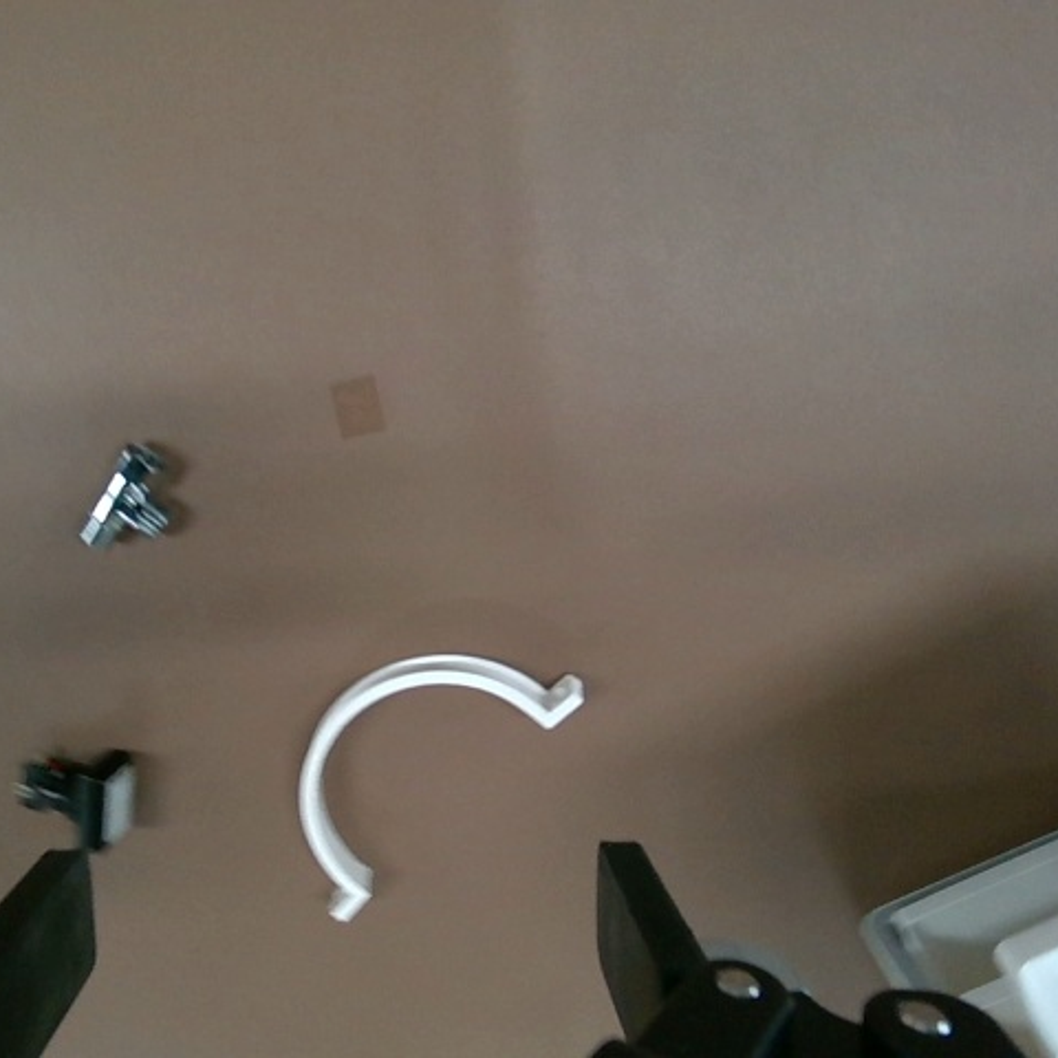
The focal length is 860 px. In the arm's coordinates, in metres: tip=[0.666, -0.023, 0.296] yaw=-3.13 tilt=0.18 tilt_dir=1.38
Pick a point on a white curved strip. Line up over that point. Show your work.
White curved strip: pixel (437, 671)
Spot straight below the gripper: (404, 503)
Gap right in the picture: about 0.017 m
Gap up in the picture: about -0.093 m
Picture right, in the arm's axes = (cos(yaw), sin(yaw)) = (cos(-3.13), sin(-3.13)) = (-1.000, -0.012)
Picture up, in the arm's axes = (-sin(yaw), cos(yaw)) = (0.012, -1.000)
Move = gap right * picture right + gap up * picture up = 0.017 * (-1.000, -0.012) + (-0.093) * (0.012, -1.000) = (-0.018, 0.093) m
Goal = tip + move = (0.666, -0.023) + (-0.018, 0.093) = (0.648, 0.070) m
Distance to move = sqrt((-0.018)^2 + 0.093^2) = 0.095 m
Already lined up (within 0.02 m)? 0.095 >= 0.02, so no
